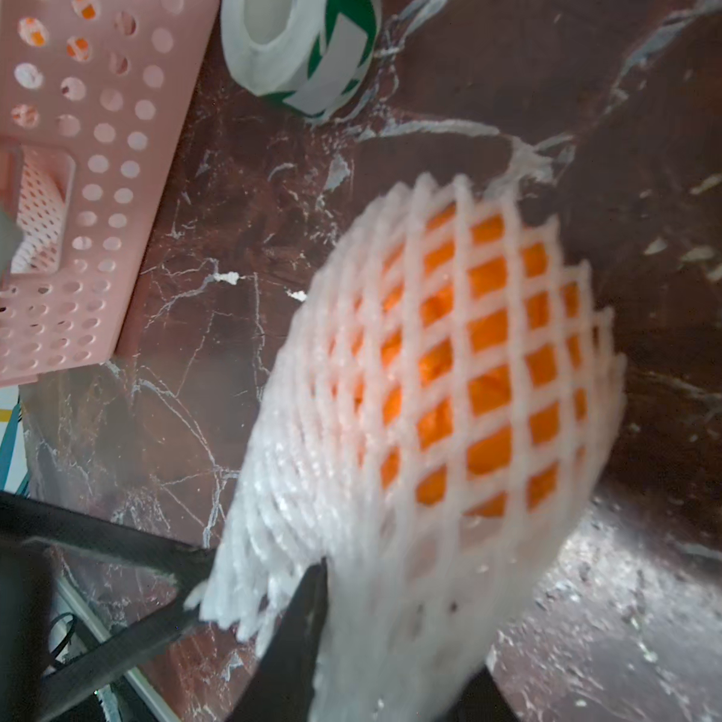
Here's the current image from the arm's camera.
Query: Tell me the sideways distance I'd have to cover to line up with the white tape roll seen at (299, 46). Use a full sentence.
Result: Laterally, the white tape roll seen at (299, 46) lies away from the gripper tips by 2.3 centimetres left.
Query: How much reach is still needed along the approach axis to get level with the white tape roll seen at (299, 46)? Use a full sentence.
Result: Measured along the approach axis, the fingertips are short of the white tape roll seen at (299, 46) by 9.3 centimetres.
